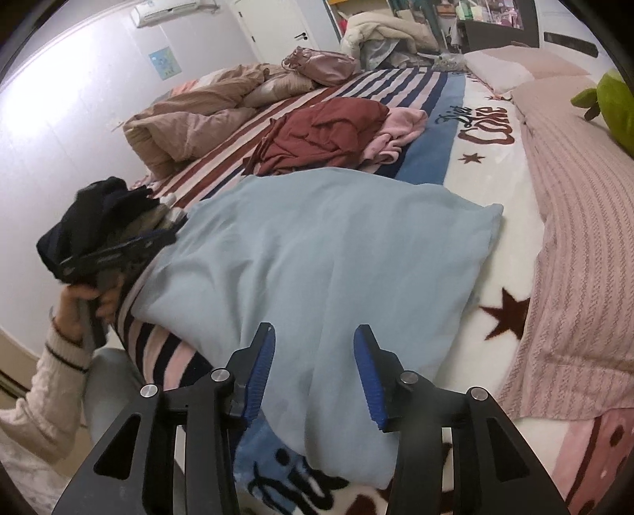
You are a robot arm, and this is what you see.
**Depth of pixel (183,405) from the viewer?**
approx. 6.5cm

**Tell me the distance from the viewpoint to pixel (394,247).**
approx. 19.5cm

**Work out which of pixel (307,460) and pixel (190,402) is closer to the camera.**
pixel (190,402)

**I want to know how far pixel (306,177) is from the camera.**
approx. 32.0cm

